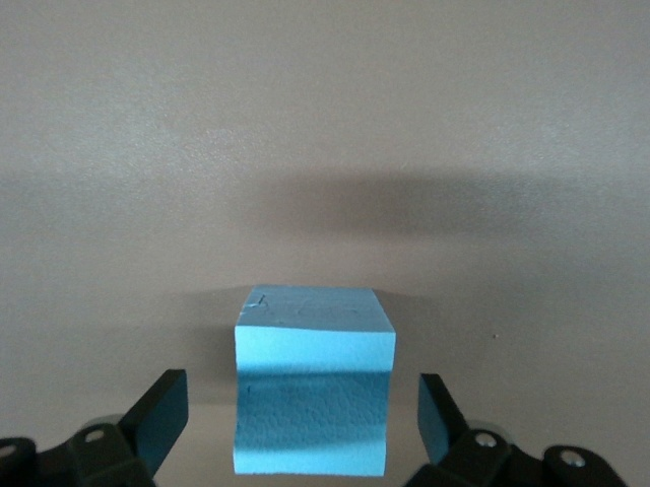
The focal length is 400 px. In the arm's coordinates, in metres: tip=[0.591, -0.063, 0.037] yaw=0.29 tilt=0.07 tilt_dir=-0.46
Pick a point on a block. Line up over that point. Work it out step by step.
Block: pixel (313, 391)
Spot straight below the gripper: (303, 396)
Gap right in the picture ≈ 0.003 m
Gap up in the picture ≈ 0.011 m
Picture right, in the arm's axes = (cos(yaw), sin(yaw)) = (cos(0.29), sin(0.29)) = (0.958, 0.286)
Picture up, in the arm's axes = (-sin(yaw), cos(yaw)) = (-0.286, 0.958)
Move = gap right × picture right + gap up × picture up = 0.003 × (0.958, 0.286) + 0.011 × (-0.286, 0.958) = (0.000, 0.011) m
Target = tip + move = (0.591, -0.063) + (0.000, 0.011) = (0.591, -0.052) m
Distance to move = √(0.000² + 0.011²) = 0.011 m
Lined up before the move (within 0.02 m)? 0.011 < 0.02, so yes
